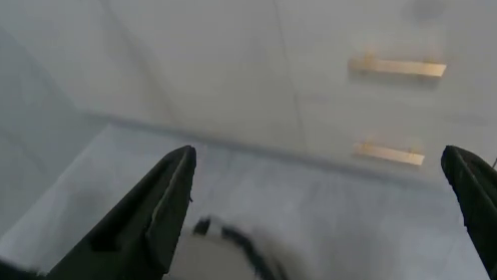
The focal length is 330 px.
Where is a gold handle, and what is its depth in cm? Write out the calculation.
Location: (369, 65)
Edges: (349, 61), (445, 68)
Apparent size = sqrt((445 - 349)**2 + (68 - 61)**2) = 96 px
Physical size ~ 14.8 cm
Depth = focal length * physical size / apparent size = 330 * 14.8 / 96 = 50.9 cm
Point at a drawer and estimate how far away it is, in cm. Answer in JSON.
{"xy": [484, 27], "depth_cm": 43.2}
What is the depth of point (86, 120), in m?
1.14
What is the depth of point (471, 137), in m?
0.58
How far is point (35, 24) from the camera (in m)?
0.83
